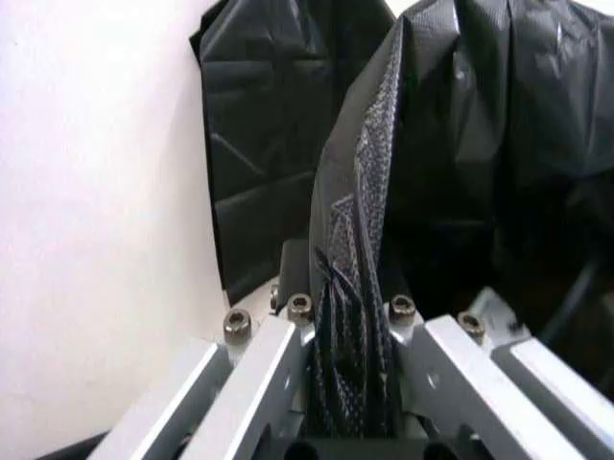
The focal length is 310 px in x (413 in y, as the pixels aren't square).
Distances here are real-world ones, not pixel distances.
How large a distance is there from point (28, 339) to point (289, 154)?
0.373 m

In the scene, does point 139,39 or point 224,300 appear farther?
point 224,300

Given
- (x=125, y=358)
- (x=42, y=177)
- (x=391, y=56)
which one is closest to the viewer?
(x=391, y=56)

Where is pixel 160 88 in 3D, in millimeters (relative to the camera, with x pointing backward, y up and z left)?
(-367, 128, 172)

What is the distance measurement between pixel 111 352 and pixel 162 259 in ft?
0.402

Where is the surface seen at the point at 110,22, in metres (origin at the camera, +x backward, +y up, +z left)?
(-0.329, 0.168, 0.208)

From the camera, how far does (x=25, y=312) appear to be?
0.373m

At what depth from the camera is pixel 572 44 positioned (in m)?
0.127

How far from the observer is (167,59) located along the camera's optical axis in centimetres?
36.1

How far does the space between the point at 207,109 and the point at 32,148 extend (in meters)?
0.188

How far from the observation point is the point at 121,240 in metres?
0.400

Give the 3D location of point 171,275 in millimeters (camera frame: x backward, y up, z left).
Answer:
(-435, -45, 189)

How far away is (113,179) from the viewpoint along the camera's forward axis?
37.6 cm

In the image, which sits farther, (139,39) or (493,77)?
(139,39)

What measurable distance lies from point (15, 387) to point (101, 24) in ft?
1.156

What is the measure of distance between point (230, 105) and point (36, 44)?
0.633ft

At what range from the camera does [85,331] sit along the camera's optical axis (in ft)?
1.341

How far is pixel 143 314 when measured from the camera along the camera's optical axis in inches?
17.09

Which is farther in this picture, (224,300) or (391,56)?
(224,300)

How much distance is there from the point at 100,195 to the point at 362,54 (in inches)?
14.28

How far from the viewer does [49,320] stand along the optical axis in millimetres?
387

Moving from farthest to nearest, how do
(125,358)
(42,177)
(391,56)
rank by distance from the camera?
(125,358), (42,177), (391,56)

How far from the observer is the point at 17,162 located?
0.330 meters
